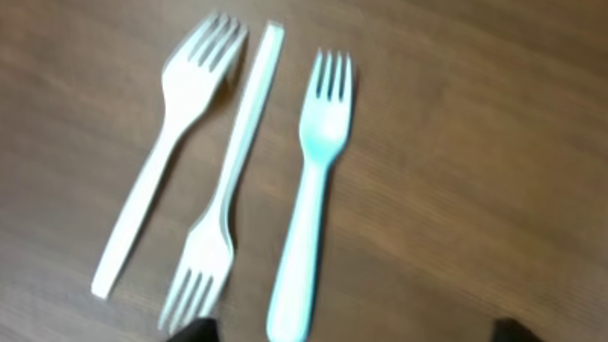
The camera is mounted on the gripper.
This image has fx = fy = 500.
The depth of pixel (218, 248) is 10.8 inches.
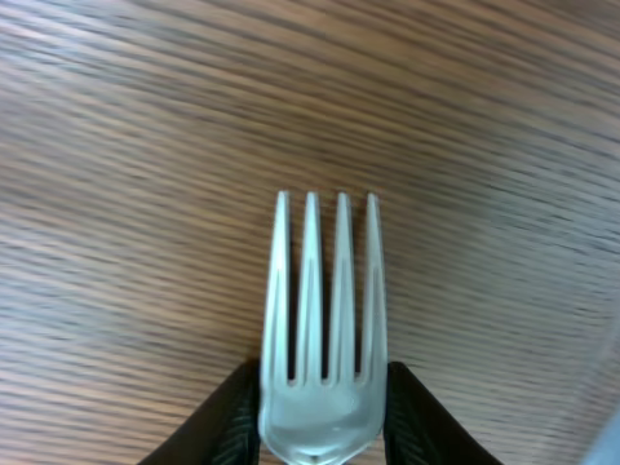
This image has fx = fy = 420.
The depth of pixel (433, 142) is 3.3 inches.
